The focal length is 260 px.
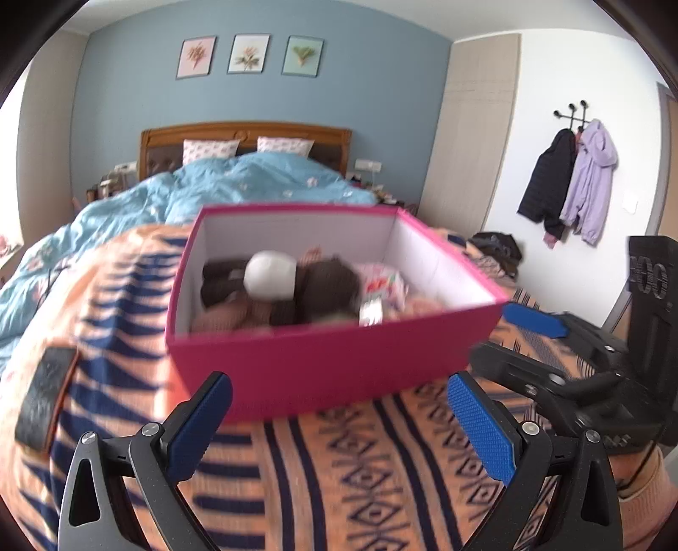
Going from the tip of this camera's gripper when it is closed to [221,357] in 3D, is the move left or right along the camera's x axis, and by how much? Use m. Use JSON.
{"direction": "left", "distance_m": 0.069}

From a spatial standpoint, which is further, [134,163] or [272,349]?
[134,163]

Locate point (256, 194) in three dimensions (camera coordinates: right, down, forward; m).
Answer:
(-0.433, -0.534, 1.212)

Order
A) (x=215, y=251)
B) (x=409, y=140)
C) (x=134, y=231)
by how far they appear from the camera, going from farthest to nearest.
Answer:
(x=409, y=140), (x=134, y=231), (x=215, y=251)

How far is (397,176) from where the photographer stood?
2.220m

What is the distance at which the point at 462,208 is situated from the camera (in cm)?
188.6

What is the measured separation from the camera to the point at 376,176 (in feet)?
7.163

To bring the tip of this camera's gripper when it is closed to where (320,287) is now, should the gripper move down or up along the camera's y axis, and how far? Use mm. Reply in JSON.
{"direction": "up", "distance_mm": 45}

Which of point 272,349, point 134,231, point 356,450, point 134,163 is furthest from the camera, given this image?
point 134,163

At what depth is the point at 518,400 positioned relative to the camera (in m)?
0.248

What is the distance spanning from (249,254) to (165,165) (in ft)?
6.544

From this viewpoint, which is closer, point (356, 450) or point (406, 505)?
point (406, 505)

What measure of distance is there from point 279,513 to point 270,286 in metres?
0.183

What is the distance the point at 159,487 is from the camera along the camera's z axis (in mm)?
38

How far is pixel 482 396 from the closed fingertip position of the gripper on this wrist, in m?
0.071

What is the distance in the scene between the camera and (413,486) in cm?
16.7

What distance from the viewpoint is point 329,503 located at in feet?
0.490

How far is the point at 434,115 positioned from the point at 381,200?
41.35 inches

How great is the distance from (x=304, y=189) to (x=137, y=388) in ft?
4.945

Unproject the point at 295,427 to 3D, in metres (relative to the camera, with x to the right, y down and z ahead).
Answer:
(-0.038, 0.108, 0.201)

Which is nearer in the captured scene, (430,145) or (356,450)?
(356,450)

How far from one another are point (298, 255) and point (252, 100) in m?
2.005

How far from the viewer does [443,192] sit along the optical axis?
6.788 ft

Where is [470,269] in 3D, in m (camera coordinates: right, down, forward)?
(0.147, -0.034, 0.269)

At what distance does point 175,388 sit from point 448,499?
0.256 metres

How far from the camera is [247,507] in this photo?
13.4 centimetres

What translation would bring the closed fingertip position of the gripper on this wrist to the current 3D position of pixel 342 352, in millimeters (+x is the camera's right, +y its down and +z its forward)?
(1, 0, 40)
